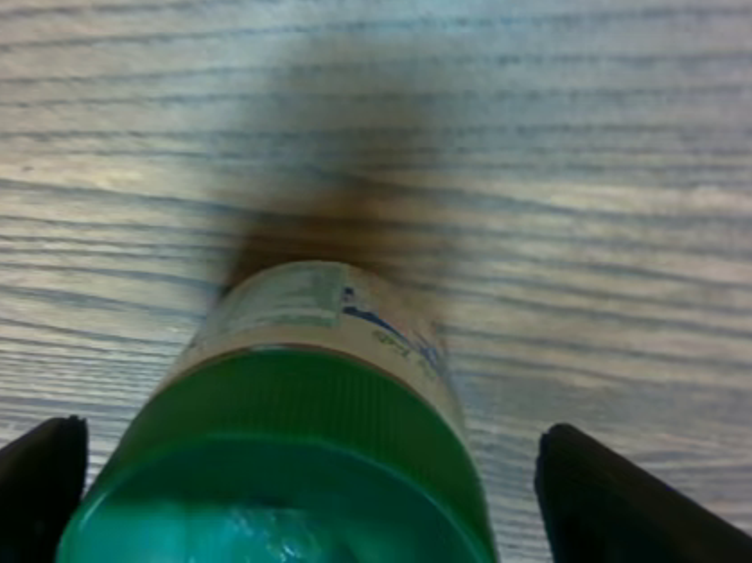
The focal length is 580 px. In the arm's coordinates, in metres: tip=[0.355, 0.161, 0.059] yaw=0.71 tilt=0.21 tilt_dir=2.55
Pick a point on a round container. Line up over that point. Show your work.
Round container: pixel (291, 461)
Spot straight below the gripper: (315, 451)
Offset right in the image ≈ -0.003 m
Offset up in the image ≈ 0.009 m
Image right, in the arm's axes = (cos(yaw), sin(yaw)) = (cos(0.71), sin(0.71)) = (0.758, 0.652)
Image up, in the arm's axes = (-sin(yaw), cos(yaw)) = (-0.652, 0.758)
Move = offset right × image right + offset up × image up = -0.003 × (0.758, 0.652) + 0.009 × (-0.652, 0.758) = (-0.008, 0.005) m
New position = tip + move = (0.355, 0.161) + (-0.008, 0.005) = (0.347, 0.166) m
Length of the move = √((-0.008)² + 0.005²) = 0.009 m
Lined up before moving (within 0.02 m)? 0.009 < 0.02, so yes
